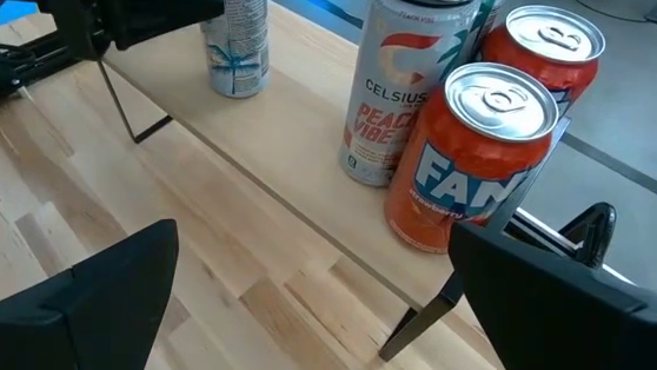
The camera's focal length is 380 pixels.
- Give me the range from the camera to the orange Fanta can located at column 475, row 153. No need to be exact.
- 18 cm
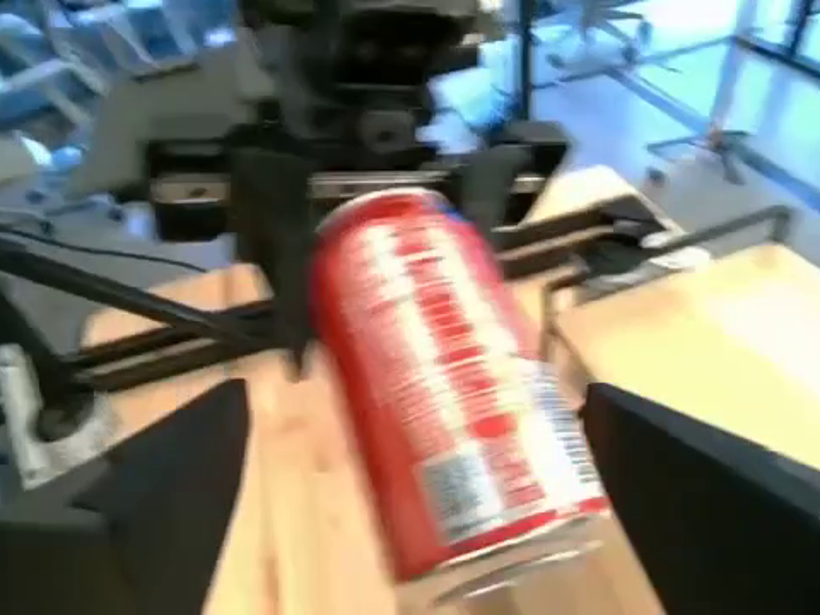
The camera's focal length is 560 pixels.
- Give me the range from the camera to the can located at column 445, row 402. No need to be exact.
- 15 cm
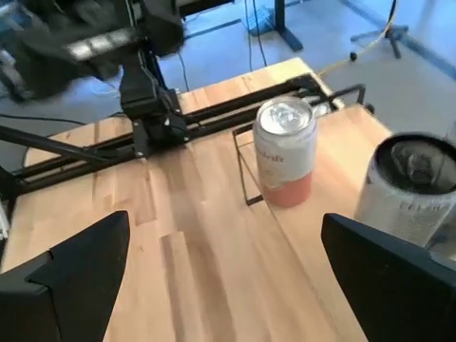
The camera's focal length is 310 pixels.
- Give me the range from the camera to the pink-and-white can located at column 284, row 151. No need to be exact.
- 30 cm
